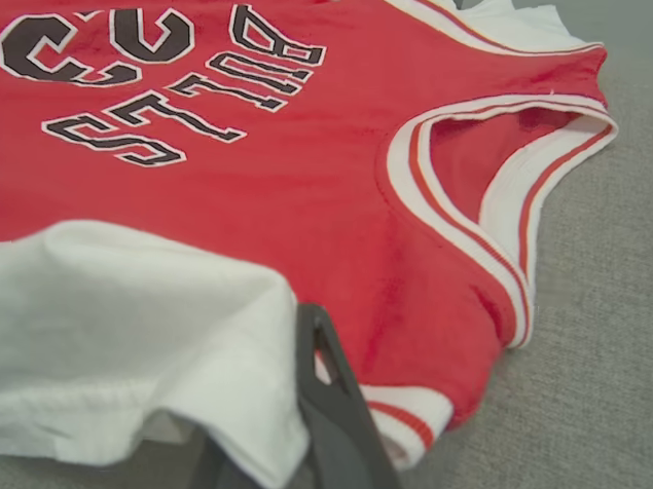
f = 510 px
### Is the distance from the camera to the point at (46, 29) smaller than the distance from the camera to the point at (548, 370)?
no

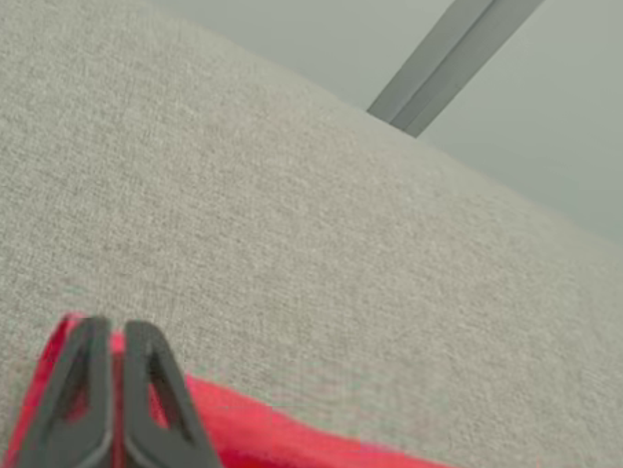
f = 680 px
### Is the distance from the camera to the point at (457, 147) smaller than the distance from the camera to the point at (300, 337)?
no

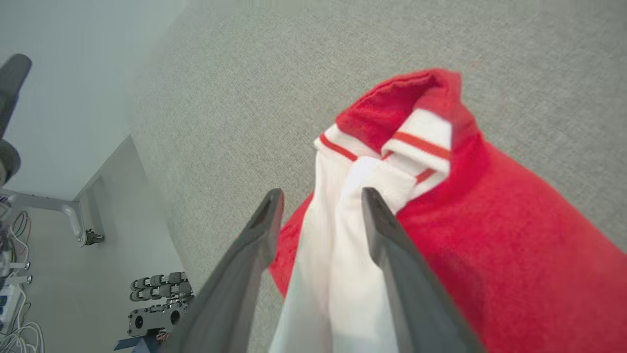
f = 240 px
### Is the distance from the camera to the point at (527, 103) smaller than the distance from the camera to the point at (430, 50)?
yes

